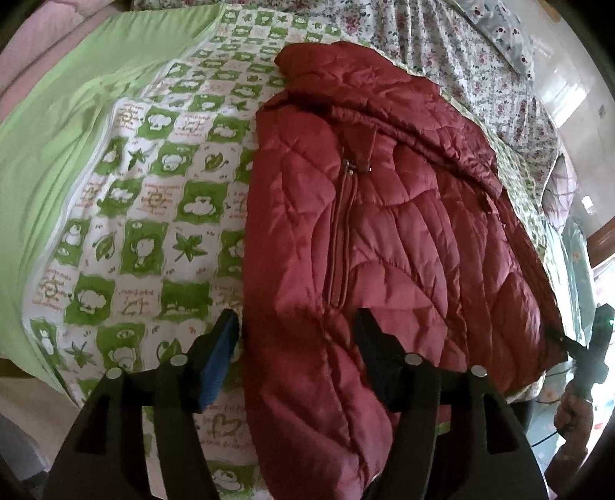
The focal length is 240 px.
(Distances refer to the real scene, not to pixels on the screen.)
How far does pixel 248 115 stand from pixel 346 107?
0.11m

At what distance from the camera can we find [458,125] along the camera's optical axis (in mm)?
277

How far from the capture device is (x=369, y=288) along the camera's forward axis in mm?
158

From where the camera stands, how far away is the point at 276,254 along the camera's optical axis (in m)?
0.13

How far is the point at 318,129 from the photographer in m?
0.22

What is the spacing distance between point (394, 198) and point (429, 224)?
51mm

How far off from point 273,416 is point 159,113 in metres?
0.28

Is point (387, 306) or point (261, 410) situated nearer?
point (261, 410)

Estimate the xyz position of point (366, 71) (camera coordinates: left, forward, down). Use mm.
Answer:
(-92, 235, -236)

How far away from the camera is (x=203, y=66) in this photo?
0.27 meters

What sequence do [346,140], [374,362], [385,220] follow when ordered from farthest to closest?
[346,140] > [385,220] > [374,362]

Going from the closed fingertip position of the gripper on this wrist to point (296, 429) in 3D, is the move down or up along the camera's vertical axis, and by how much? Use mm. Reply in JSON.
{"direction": "down", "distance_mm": 45}

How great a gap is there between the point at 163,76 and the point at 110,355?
348mm

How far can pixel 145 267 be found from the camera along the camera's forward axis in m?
0.15

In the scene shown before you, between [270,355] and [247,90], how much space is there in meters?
0.31

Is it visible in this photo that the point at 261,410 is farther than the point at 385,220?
No

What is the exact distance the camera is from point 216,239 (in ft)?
0.56

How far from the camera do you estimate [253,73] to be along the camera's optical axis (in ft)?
0.94

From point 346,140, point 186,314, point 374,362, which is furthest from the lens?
point 346,140

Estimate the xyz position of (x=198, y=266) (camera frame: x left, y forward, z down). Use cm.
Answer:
(7.0, 16.0, 1.1)

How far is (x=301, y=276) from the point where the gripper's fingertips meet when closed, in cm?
2.1

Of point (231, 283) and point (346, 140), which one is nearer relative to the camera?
point (231, 283)

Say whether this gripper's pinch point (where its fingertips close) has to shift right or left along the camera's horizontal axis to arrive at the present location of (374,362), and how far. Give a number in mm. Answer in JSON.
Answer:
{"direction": "right", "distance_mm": 30}

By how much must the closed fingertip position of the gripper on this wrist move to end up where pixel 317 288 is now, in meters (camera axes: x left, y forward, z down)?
(-0.013, 0.009, -0.013)

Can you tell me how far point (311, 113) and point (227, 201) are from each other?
0.14m

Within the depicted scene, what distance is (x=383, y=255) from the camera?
185 mm

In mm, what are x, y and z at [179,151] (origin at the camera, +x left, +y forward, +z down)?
(112, 194, -96)
